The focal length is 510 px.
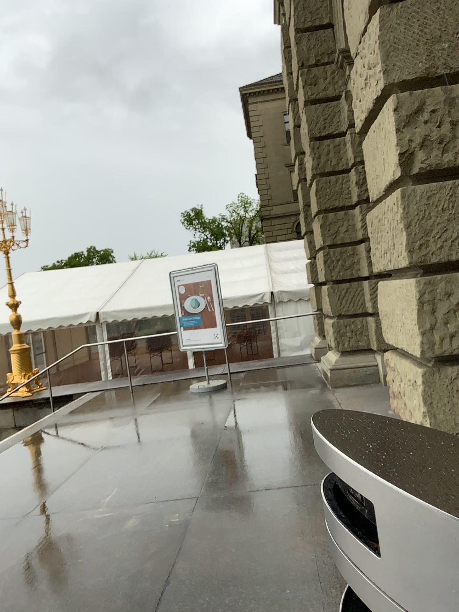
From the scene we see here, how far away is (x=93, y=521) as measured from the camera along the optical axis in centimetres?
366

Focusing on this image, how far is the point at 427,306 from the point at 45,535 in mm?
2943

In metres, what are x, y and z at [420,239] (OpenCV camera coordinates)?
(1.05, -0.36, 2.83)

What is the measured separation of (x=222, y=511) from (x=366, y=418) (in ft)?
9.64

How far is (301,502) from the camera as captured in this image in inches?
138

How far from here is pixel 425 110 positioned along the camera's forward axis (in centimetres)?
277

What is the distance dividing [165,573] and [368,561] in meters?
2.58

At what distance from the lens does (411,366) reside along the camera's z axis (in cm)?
288

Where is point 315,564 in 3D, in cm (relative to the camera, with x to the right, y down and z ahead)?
(45, 137, 270)

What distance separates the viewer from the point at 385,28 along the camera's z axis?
2.84 meters

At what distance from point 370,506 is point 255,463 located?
12.4 ft

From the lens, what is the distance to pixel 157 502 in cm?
385

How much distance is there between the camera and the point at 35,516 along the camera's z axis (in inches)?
156

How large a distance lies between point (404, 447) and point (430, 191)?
2.35m

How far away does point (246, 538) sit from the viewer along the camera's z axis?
10.2ft

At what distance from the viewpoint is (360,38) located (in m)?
3.28

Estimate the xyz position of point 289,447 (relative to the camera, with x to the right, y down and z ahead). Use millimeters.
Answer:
(535, 1298, 4648)
